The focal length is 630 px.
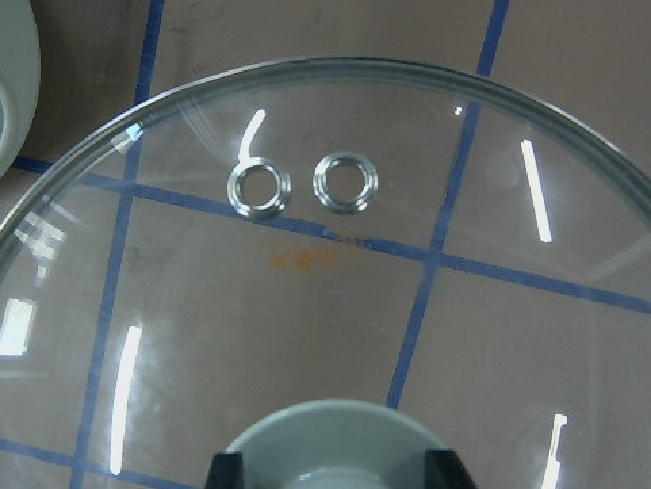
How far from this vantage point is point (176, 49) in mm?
451

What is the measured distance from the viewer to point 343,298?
0.460 meters

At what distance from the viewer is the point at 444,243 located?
476 mm

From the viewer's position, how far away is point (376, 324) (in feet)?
1.538

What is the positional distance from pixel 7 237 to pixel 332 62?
132 mm

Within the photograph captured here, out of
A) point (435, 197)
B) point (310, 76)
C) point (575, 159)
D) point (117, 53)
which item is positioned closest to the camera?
point (575, 159)

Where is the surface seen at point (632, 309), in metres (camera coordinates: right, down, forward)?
(0.217, 0.046, 0.454)

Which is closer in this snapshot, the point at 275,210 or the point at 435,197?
the point at 275,210

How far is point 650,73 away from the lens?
45.2cm

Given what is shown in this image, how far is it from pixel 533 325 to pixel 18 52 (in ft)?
1.313

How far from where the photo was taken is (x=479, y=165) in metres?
0.434

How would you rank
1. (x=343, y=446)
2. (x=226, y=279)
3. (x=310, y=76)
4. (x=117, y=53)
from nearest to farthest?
(x=343, y=446) < (x=310, y=76) < (x=226, y=279) < (x=117, y=53)

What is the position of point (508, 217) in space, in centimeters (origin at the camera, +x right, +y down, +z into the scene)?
(13.0, -1.9, 45.4)

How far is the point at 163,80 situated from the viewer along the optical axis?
455 millimetres

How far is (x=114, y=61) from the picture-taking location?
1.484 ft

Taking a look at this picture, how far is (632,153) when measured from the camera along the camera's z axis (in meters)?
0.463

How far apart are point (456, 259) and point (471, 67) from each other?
138 mm

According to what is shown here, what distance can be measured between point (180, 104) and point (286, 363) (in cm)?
30.6

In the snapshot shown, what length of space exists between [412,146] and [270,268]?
125 mm

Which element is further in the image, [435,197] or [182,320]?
[435,197]

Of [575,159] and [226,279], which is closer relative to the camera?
[575,159]

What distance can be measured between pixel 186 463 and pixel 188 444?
0.058 feet

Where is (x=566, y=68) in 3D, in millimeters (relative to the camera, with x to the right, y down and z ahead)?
(169, -124, 452)
